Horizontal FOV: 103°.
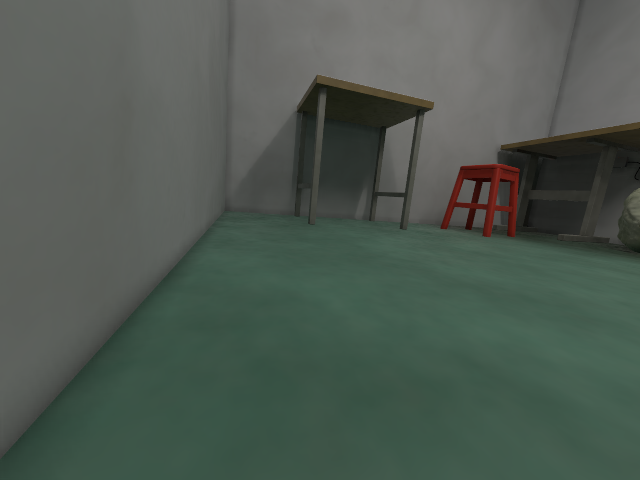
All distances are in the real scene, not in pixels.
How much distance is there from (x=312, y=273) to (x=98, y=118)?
0.41 m

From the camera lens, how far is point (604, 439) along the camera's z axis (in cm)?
19.6

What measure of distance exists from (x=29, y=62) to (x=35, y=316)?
161mm

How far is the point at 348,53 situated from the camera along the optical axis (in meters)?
1.78

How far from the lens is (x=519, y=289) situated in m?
0.56

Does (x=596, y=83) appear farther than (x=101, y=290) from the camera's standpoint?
Yes

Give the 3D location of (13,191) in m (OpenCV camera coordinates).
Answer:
(-0.180, -0.028, 0.148)

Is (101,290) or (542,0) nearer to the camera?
(101,290)

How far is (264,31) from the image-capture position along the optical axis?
1609 mm

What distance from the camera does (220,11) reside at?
3.621ft

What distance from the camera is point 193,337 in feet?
0.91

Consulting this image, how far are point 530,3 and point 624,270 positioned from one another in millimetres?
2498

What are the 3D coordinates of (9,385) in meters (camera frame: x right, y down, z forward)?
(-0.185, 0.087, 0.150)

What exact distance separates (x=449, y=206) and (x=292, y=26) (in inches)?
63.89

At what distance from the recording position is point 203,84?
75.5cm

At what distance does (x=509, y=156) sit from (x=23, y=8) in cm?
300.7

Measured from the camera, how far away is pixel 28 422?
0.17 m

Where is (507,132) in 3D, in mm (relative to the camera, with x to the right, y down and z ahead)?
(1705, -977, 2294)

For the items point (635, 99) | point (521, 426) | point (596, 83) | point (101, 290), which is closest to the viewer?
point (521, 426)

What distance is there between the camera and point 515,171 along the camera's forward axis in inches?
65.66

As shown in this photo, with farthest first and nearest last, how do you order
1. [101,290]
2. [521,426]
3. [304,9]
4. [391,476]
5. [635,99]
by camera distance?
[635,99] > [304,9] > [101,290] > [521,426] > [391,476]

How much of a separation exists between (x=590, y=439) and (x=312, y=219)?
1268 millimetres

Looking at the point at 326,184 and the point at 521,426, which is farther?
the point at 326,184
